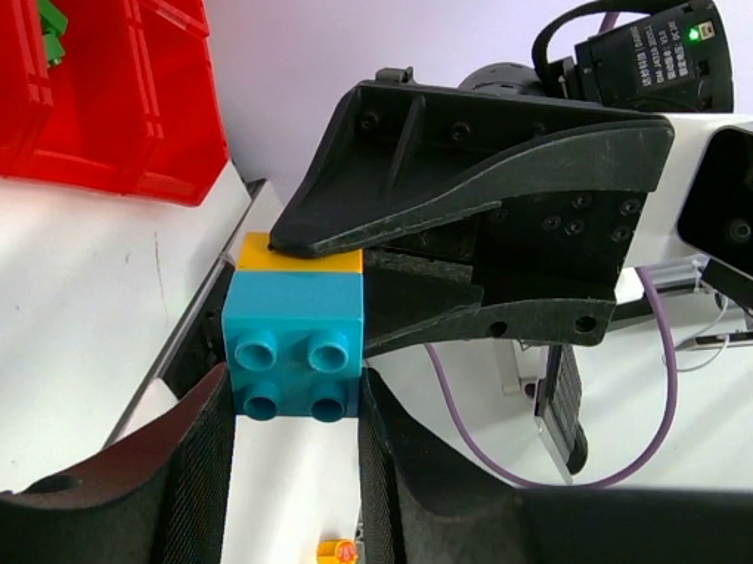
What direction, left or right, puts the gripper in line with the red tray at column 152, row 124?
left
What's the fingertip-to-target distance if the target is the teal brick, in metres?
0.024m
How far does the camera sit from the red tray, in metres?
0.514m
